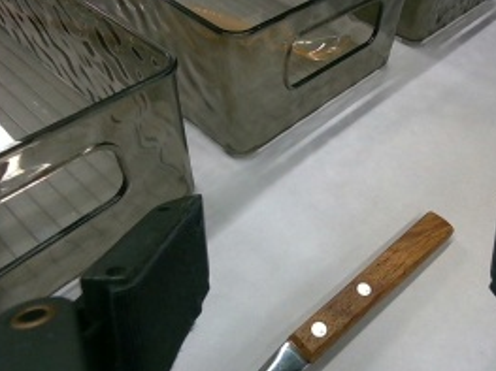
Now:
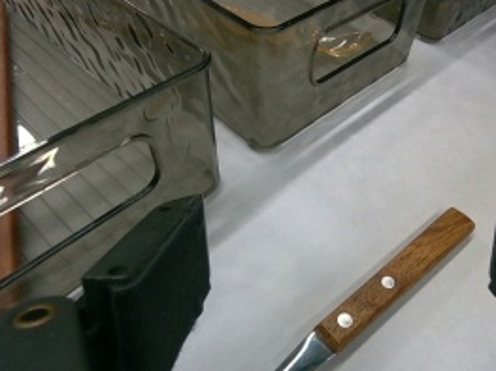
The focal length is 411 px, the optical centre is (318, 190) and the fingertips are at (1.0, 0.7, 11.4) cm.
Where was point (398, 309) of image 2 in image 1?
[375, 316]
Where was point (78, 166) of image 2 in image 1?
[44, 172]
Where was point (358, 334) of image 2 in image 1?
[333, 343]
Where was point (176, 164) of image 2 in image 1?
[147, 171]
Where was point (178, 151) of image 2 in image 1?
[149, 157]
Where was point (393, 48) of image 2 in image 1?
[372, 50]
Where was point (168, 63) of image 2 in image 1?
[137, 68]
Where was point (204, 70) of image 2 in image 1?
[171, 75]
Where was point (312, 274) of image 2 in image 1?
[287, 281]
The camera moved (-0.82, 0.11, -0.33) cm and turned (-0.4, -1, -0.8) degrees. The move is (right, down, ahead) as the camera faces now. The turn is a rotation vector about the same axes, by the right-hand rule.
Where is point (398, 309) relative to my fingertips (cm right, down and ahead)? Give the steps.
Same point in image 1: (375, 316)
Lens distortion: small
Corrected for the turn = (375, 316) rotated by (0.4, 1, 0.8) degrees = (380, 314)
Parallax in x = 380 − 398 = -18 px
Pixels from centre = 380 − 318 = 62 px
Depth = (focal length × move right − pixels from centre × move ahead) / parallax = (411 × (-0.82) − 62 × (-0.33)) / (-18) = (-337.02 − (-20.46)) / (-18) = -316.56 / (-18) = 17.6 cm
Right of the camera = (x − centre x) × depth / focal length = (398 − 318) × 17.6 / 411 = 3.4 cm
Down from the camera = (y − centre y) × depth / focal length = (309 − 190) × 17.6 / 411 = 5.1 cm
Offset = (right, down, depth) − fingertips = (3.4, 5.1, 17.6) − (1.0, 0.7, 11.4) = (2.4, 4.4, 6.2) cm
Would the fingertips close on that exact spot? no
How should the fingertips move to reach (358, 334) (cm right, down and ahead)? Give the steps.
Same point in image 1: (333, 343)
Lens distortion: small
Corrected for the turn = (333, 343) rotated by (0.4, 1, 0.8) degrees = (338, 340)
Parallax in x = 338 − 358 = -20 px
Pixels from centre = 338 − 318 = 20 px
Depth = (focal length × move right − pixels from centre × move ahead) / parallax = (411 × (-0.82) − 20 × (-0.33)) / (-20) = (-337.02 − (-6.6)) / (-20) = -330.42 / (-20) = 16.5 cm
Right of the camera = (x − centre x) × depth / focal length = (358 − 318) × 16.5 / 411 = 1.6 cm
Down from the camera = (y − centre y) × depth / focal length = (334 − 190) × 16.5 / 411 = 5.8 cm
Offset = (right, down, depth) − fingertips = (1.6, 5.8, 16.5) − (1.0, 0.7, 11.4) = (0.6, 5.1, 5.1) cm
Would the fingertips close on that exact spot? no
